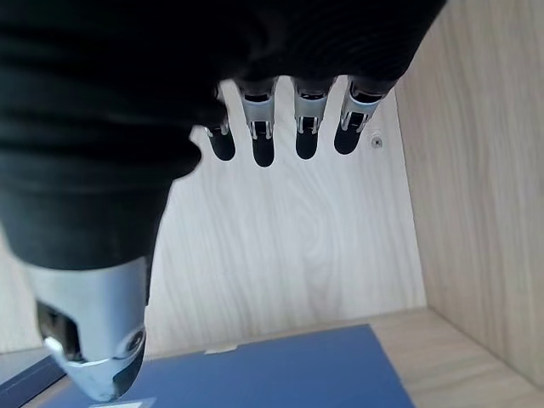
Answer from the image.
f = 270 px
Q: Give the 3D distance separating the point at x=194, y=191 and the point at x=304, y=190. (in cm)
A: 15.2 centimeters
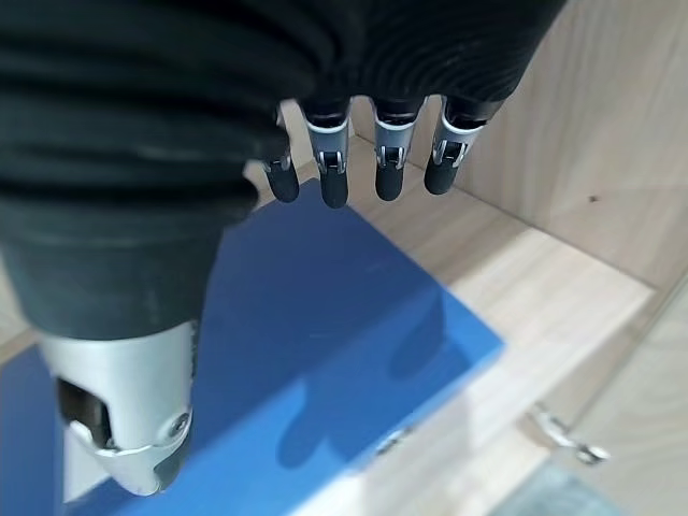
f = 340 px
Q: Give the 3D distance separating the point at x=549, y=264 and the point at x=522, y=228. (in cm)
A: 4.3 centimeters
